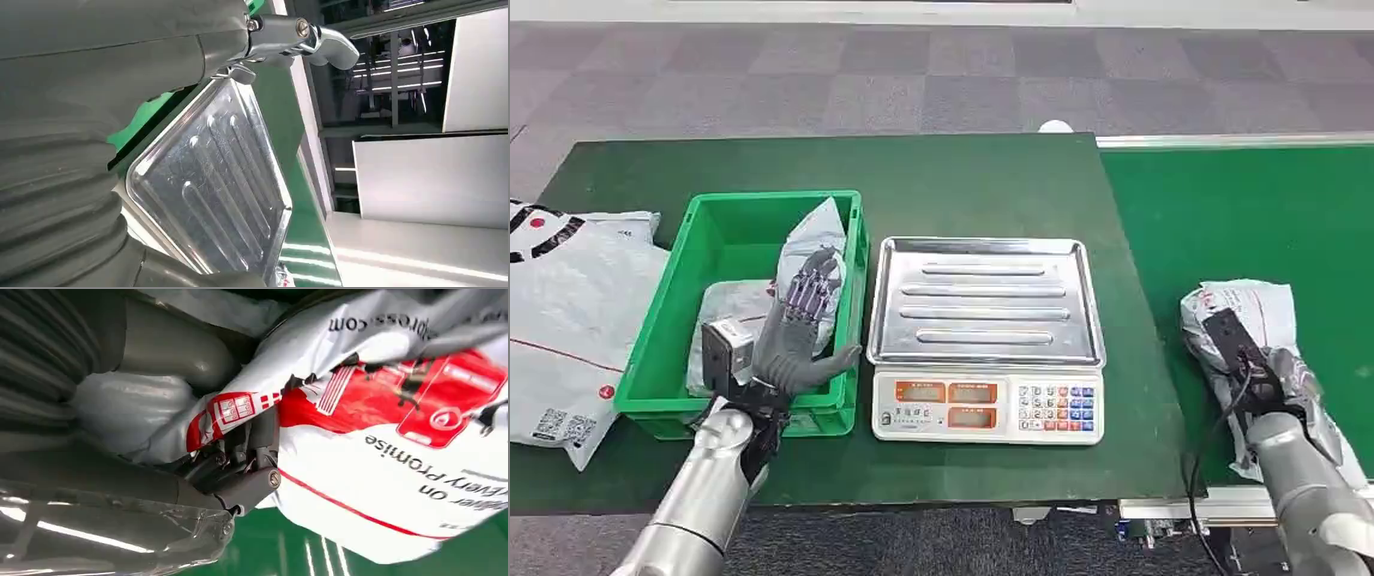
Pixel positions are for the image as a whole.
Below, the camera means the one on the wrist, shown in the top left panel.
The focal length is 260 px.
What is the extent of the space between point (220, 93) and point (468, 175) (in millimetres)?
2584

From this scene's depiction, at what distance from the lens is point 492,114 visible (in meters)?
1.899

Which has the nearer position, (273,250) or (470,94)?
(273,250)

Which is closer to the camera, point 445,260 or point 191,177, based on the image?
point 191,177

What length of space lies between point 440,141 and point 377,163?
1.762 feet

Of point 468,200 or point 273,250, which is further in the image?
point 468,200

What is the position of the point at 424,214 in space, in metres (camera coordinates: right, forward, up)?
(1.578, 2.418, -0.672)

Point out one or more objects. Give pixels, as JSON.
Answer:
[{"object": "tray", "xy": [222, 180]}]

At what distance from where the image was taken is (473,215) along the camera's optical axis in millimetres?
2237

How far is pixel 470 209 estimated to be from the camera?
2222 mm

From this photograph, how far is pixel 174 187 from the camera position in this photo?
0.744ft

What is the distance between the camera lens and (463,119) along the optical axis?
199.3 cm

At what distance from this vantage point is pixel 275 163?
0.417 metres

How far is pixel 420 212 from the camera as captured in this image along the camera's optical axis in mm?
2422

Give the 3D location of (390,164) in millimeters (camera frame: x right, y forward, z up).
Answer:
(1219, 2365, -187)

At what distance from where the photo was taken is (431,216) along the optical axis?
94.16 inches

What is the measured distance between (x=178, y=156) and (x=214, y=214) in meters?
0.087

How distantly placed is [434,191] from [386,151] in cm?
54.6
